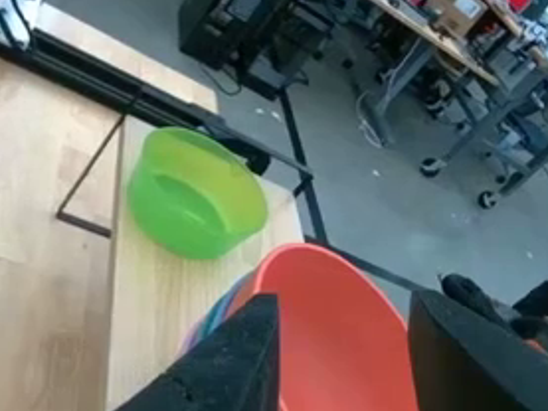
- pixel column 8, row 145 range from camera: 2.2 feet
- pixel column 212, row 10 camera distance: 10.1 feet
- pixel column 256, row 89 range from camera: 11.0 feet
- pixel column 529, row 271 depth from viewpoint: 12.8 feet
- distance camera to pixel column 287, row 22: 10.4 feet
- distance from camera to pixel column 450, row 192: 13.2 feet
